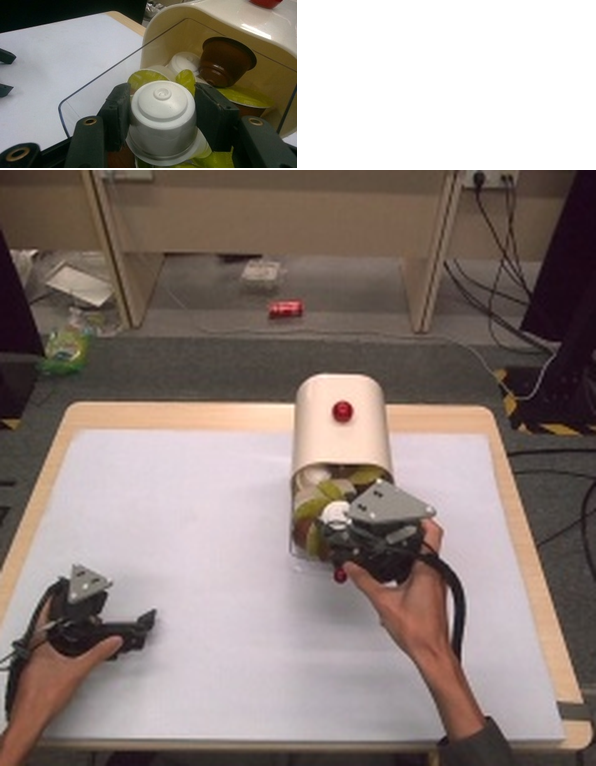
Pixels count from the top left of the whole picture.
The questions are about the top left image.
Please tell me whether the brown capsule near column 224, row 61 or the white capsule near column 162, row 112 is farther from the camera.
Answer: The brown capsule.
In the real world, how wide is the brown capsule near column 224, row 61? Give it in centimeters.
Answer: 4.6 centimeters.
